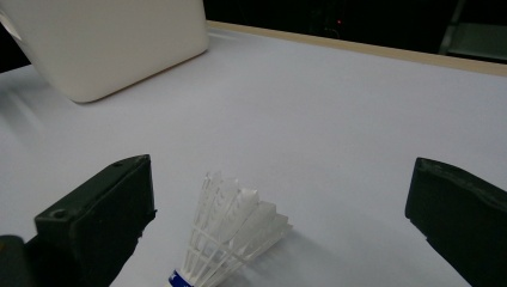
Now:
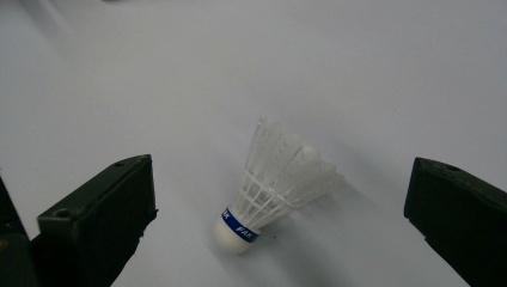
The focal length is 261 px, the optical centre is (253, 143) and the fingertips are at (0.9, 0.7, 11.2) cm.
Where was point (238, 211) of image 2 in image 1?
[185, 270]
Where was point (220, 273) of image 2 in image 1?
out of view
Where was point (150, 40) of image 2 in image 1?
[116, 130]
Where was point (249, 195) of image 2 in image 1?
[203, 255]
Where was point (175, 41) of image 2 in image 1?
[139, 129]
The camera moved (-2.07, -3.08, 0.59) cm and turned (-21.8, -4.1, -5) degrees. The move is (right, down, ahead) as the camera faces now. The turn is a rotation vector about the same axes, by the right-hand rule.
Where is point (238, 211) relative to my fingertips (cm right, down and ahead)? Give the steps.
In image 1: (185, 270)
Lens distortion: small
Without the rotation = (185, 270) rotated by (21.8, 4.1, 5) degrees = (205, 156)
Disparity in y = 156 − 211 = -55 px
Pixels from centre = 156 − 143 = 13 px
Depth = (focal length × move down − pixels from centre × move ahead) ÷ disparity = (261 × (-3.08) − 13 × 0.59) ÷ (-55) = (-803.88 − 7.67) ÷ (-55) = -811.55 ÷ (-55) = 14.8 cm
Right of the camera = (x − centre x) × depth ÷ focal length = (238 − 253) × 14.8 ÷ 261 = -0.9 cm
Down from the camera = (y − centre y) × depth ÷ focal length = (211 − 143) × 14.8 ÷ 261 = 3.9 cm
From the fingertips = (right, down, depth) − fingertips = (-0.9, 3.9, 14.8) − (0.9, 0.7, 11.2) = (-1.8, 3.2, 3.6) cm
Between the fingers? no
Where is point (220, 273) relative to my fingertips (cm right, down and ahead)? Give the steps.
In image 1: out of view, so can't triangulate
Depth by eye ≈ 16.0 cm
Right of the camera = (x − centre x) × depth ÷ focal length = (220 − 253) × 16.0 ÷ 261 = -2.0 cm
Down from the camera = (y − centre y) × depth ÷ focal length = (273 − 143) × 16.0 ÷ 261 = 8.0 cm
From the fingertips = (right, down, depth) − fingertips = (-2.0, 8.0, 16.0) − (0.9, 0.7, 11.2) = (-2.9, 7.3, 4.8) cm
Between the fingers? no
